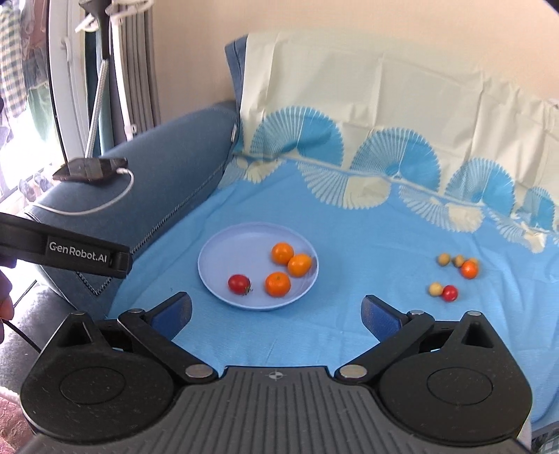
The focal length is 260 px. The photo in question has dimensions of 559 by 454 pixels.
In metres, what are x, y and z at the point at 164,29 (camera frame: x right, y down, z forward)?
(-0.455, -0.829, 0.739)

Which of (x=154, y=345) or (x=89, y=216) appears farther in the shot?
(x=89, y=216)

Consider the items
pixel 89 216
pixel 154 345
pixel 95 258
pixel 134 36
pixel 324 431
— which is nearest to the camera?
pixel 324 431

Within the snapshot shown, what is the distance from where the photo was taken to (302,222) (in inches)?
21.12

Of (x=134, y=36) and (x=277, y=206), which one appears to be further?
(x=134, y=36)

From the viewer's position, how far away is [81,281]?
0.918 ft

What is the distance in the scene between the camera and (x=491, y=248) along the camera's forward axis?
18.50 inches

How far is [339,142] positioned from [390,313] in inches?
24.96

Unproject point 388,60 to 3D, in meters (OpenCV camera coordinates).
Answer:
(0.297, -0.465, 0.539)

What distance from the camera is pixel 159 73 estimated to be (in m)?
0.870

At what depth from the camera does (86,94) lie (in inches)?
26.72

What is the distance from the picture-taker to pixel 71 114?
2.441ft

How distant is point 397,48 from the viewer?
518mm

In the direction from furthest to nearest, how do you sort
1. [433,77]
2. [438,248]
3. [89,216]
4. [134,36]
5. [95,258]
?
[134,36], [433,77], [438,248], [89,216], [95,258]

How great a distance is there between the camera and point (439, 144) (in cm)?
59.9

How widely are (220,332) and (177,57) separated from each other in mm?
1016

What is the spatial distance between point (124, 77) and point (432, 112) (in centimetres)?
94.3

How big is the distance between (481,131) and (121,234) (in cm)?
90.1

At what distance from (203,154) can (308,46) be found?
415mm

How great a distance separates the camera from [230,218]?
20.98 inches

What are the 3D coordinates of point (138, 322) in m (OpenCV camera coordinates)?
(-0.048, 0.031, 0.079)

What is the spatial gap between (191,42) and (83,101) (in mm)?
498

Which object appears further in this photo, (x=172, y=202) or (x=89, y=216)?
(x=172, y=202)
